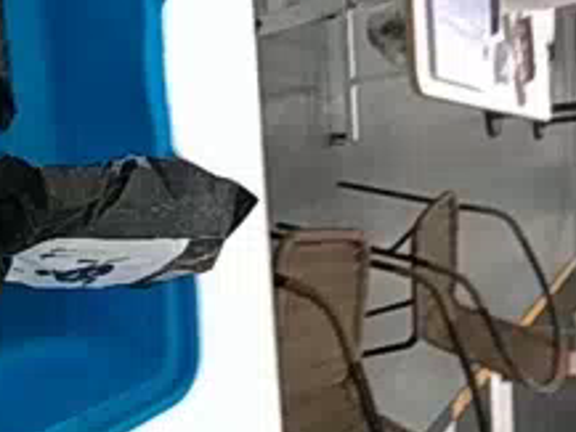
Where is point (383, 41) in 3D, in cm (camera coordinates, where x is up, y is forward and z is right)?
(41.3, 141.9, 21.6)

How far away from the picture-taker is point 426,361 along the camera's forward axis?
3.36 metres

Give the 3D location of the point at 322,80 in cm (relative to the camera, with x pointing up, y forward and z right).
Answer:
(50.1, 219.3, 11.6)

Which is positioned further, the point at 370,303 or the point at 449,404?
the point at 449,404

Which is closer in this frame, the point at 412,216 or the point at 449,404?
the point at 412,216

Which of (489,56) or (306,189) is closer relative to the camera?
(489,56)

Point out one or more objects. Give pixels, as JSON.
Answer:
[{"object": "package", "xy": [112, 197]}]

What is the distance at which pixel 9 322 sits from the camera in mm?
278

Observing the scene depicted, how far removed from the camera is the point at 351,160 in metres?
2.39

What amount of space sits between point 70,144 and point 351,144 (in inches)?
84.11

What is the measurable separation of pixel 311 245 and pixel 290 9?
1.590 ft

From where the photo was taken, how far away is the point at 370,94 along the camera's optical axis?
2.57m

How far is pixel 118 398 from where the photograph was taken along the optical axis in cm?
24.8

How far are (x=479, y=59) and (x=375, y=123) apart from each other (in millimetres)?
1371

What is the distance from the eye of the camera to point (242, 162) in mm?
456

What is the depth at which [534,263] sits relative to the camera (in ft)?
6.62

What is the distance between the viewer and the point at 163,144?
0.28 metres
